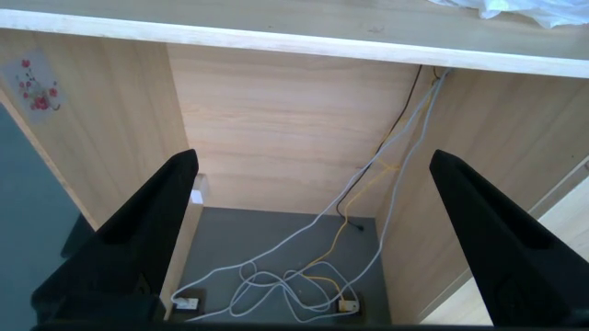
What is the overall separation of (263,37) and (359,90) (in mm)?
685

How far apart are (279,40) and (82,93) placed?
371mm

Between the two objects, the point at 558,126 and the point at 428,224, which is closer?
the point at 558,126

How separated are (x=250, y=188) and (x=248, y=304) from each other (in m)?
0.423

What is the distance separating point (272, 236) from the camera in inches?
49.31

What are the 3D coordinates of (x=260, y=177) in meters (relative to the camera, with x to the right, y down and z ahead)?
(-0.135, 0.011, 1.180)

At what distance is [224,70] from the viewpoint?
2.816ft

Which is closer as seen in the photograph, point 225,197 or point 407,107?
point 407,107

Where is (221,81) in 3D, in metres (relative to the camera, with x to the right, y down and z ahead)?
(-0.214, -0.267, 0.883)

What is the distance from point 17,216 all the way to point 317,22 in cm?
143.3

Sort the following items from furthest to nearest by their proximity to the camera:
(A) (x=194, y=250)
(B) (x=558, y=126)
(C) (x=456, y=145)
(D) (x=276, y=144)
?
(A) (x=194, y=250)
(D) (x=276, y=144)
(C) (x=456, y=145)
(B) (x=558, y=126)

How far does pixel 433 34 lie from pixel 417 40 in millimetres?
40

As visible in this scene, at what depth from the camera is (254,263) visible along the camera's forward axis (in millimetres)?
1178

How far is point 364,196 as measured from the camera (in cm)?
124.3

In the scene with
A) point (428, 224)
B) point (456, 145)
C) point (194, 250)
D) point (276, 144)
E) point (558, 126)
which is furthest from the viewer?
point (194, 250)

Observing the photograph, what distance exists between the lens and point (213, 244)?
3.987 feet

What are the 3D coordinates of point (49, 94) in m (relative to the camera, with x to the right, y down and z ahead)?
(-0.308, -0.102, 0.385)

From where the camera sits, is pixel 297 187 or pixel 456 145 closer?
pixel 456 145

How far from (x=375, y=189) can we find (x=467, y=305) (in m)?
0.515

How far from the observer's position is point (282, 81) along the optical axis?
2.882 ft

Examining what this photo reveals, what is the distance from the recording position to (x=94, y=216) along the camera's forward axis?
51.1 centimetres

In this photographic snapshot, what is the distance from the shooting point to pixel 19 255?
111.6 centimetres

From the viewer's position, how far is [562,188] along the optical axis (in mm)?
479
